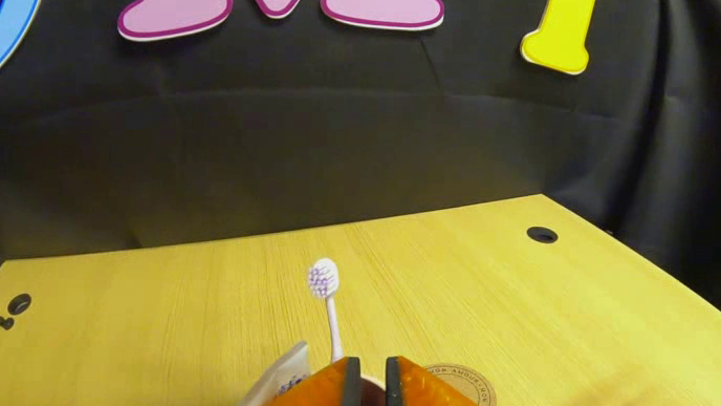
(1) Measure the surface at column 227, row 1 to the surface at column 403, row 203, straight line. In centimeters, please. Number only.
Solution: 39.3
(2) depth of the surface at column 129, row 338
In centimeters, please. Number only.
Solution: 27.8
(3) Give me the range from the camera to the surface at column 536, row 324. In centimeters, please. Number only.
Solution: 31.7
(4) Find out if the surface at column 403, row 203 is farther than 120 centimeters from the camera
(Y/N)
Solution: N.
